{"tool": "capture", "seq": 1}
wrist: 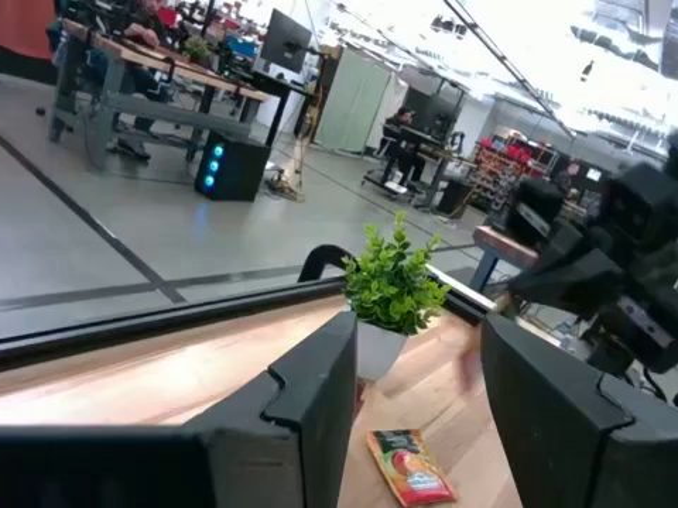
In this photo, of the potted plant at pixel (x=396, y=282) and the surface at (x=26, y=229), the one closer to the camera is the potted plant at pixel (x=396, y=282).
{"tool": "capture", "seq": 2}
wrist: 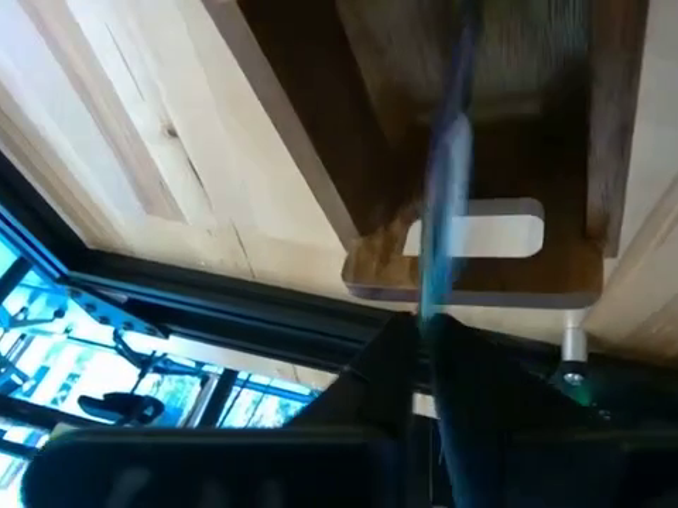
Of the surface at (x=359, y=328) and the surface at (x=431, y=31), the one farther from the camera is the surface at (x=359, y=328).
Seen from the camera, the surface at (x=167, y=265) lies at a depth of 0.31 m.
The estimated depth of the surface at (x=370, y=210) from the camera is 0.14 m.
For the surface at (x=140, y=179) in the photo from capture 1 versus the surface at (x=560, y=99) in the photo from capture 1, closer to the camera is the surface at (x=140, y=179) in the photo from capture 1.
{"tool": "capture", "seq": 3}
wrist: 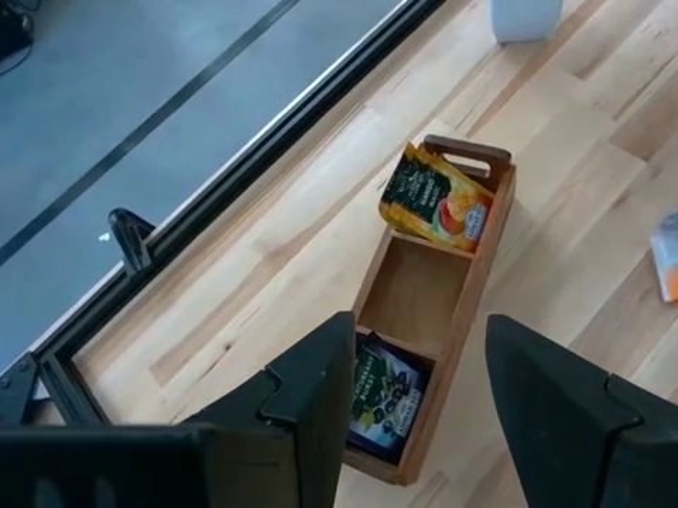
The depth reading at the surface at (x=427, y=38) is 0.48 m.
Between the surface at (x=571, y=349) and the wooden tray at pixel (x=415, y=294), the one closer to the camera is the surface at (x=571, y=349).
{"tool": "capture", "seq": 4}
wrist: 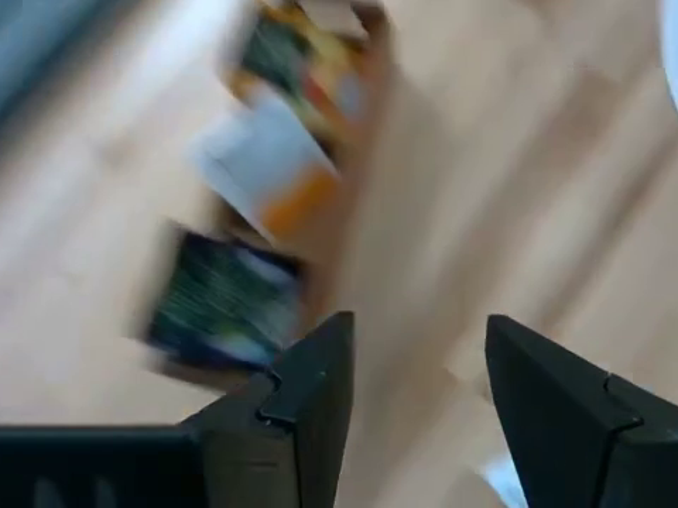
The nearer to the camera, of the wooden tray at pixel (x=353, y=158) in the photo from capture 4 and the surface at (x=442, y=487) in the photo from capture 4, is the surface at (x=442, y=487) in the photo from capture 4.
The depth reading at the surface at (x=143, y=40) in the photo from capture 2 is 0.17 m.
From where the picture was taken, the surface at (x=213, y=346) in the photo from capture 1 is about 0.47 m away.
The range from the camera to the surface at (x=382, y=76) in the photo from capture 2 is 0.14 m.
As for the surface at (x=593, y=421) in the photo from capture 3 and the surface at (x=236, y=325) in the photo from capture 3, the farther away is the surface at (x=236, y=325) in the photo from capture 3.
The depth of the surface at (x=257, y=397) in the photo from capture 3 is 0.07 m.
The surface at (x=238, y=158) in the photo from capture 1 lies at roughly 3.82 m from the camera.
